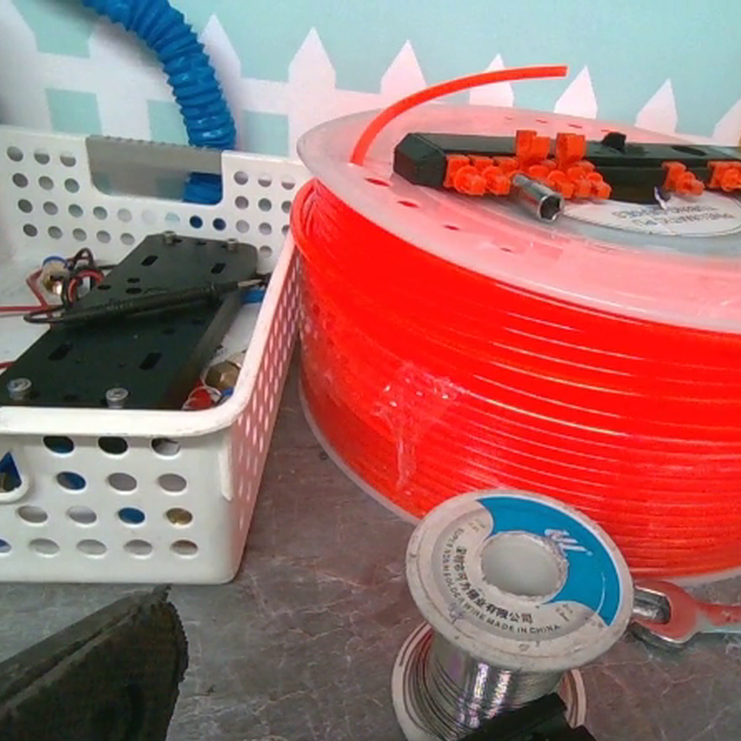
From the hand camera, give the white basket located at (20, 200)'s vertical offset from the gripper centerline. Use a full sentence. In the end effector frame, the vertical misalignment between the approach axis and the white basket is 0.1 in up.
Which direction and how far sideways to align the fingertips with the white basket? Use a full sentence. Compared with the fingertips, the white basket sits off to the side by 11.1 in to the left.
Work out how far the gripper fingertips are from the wrench. Use a full sentence. Measured from the fingertips, the wrench is 6.8 in away.
Tell me if the solder spool located at (520, 583) is further right than the fingers. Reply YES or NO. YES
Report the distance the solder spool located at (520, 583) lies ahead of the fingertips along the gripper's heading. Use a full sentence. The forward offset of the solder spool located at (520, 583) from the gripper's fingertips along the approach axis is 2.6 in.
